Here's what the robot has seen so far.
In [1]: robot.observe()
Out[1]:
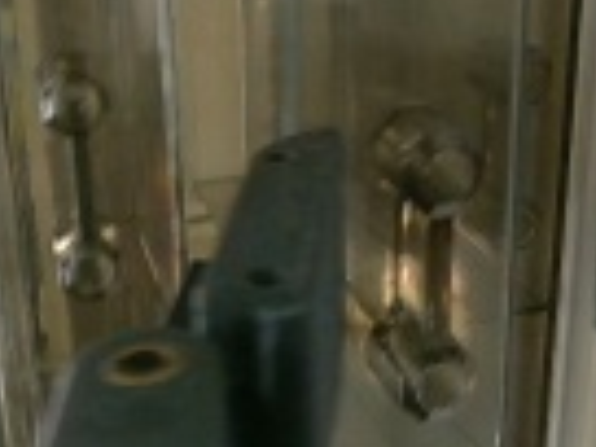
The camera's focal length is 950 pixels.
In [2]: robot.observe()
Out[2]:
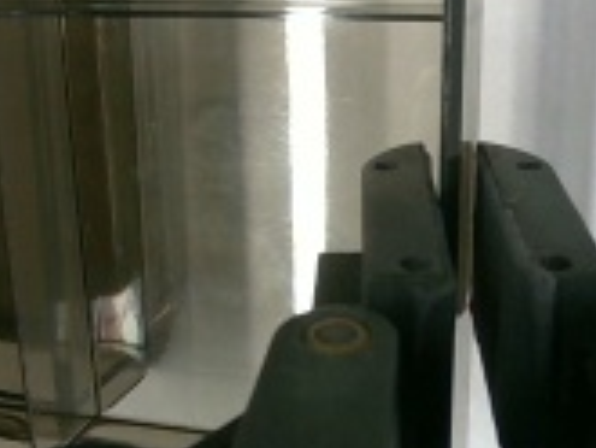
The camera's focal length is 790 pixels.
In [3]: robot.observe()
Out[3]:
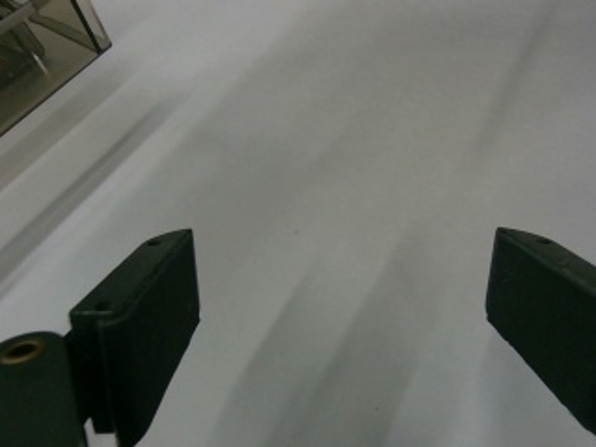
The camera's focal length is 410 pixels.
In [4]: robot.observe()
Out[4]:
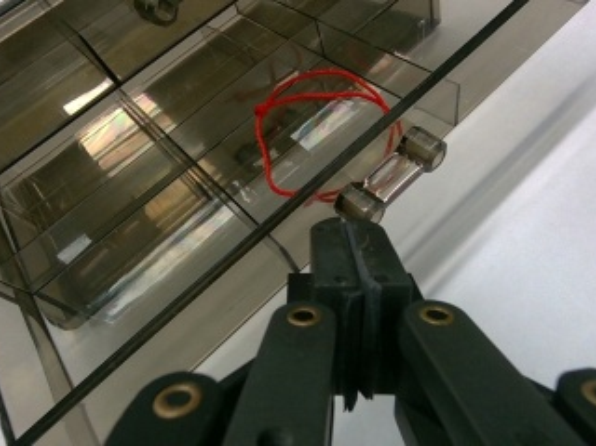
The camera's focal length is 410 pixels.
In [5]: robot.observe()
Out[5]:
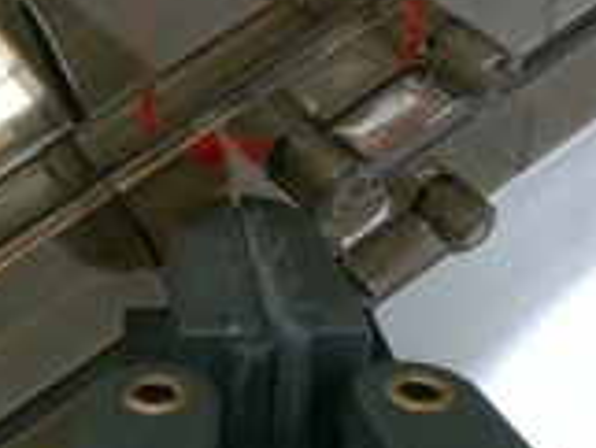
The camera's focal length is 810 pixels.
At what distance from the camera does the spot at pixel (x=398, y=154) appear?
103 millimetres.

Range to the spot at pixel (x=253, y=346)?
76 millimetres.

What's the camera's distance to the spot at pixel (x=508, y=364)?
145 millimetres.

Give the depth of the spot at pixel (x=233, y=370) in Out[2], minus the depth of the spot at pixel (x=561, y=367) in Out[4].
66 millimetres.

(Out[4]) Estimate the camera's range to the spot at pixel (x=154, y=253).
184 millimetres.

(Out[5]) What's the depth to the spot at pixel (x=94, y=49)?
83 millimetres.

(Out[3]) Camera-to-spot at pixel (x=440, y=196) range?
159 millimetres.

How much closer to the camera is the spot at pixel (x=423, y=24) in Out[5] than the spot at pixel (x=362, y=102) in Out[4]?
82 millimetres.

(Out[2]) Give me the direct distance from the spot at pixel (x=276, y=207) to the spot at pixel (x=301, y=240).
9 millimetres.

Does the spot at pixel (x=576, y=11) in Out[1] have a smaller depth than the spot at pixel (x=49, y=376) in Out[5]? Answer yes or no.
No.

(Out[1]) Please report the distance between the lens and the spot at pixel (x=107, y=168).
138 millimetres.

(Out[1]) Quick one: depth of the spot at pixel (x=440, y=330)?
158 millimetres.

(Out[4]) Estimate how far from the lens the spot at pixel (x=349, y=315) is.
75 millimetres.

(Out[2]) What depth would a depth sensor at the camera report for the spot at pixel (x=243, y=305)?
174 millimetres.

